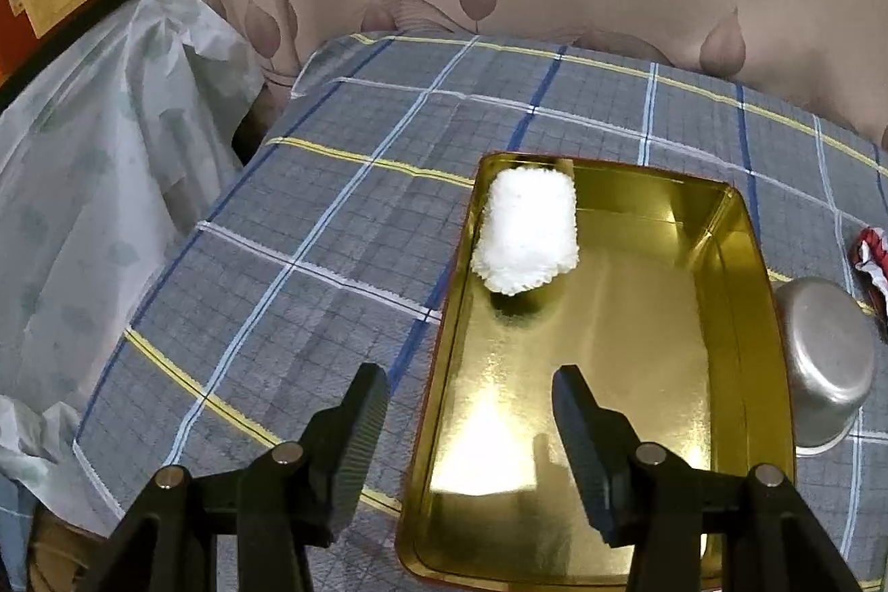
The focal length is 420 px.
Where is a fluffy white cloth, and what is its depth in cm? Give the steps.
Position in the image: (526, 244)
Edge pixels: (479, 231), (575, 231)
Apparent size = 575 - 479 = 96 px
Actual size: about 5.4 cm
Distance from the camera = focal length * actual size / apparent size = 420 * 5.4 / 96 = 23.6 cm
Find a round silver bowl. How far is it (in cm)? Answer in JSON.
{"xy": [822, 308], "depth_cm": 18.1}
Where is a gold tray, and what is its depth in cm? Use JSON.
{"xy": [664, 314], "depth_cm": 23.1}
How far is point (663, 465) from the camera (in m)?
0.07
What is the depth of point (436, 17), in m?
0.46
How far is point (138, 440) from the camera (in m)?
0.19
